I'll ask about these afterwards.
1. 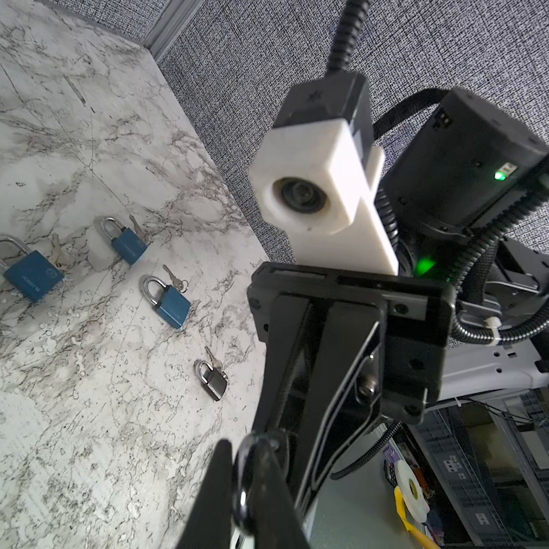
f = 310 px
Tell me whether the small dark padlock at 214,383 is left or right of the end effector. Left.
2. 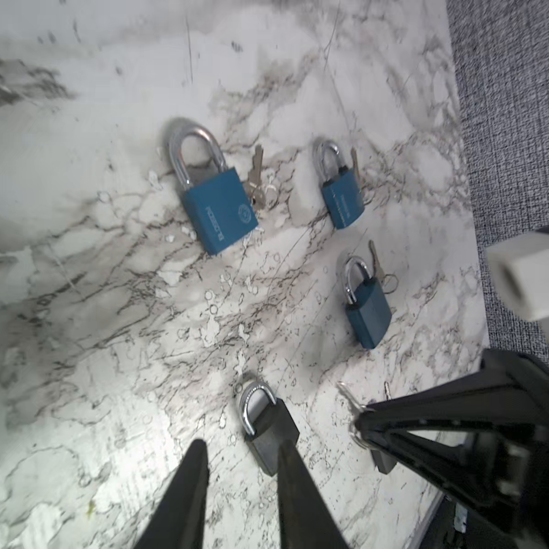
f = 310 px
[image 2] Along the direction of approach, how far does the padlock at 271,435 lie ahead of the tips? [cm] 6.2 cm.
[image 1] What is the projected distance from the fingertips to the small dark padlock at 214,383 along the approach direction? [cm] 24.9 cm.
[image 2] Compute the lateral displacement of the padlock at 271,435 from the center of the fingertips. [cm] 2.0 cm right.
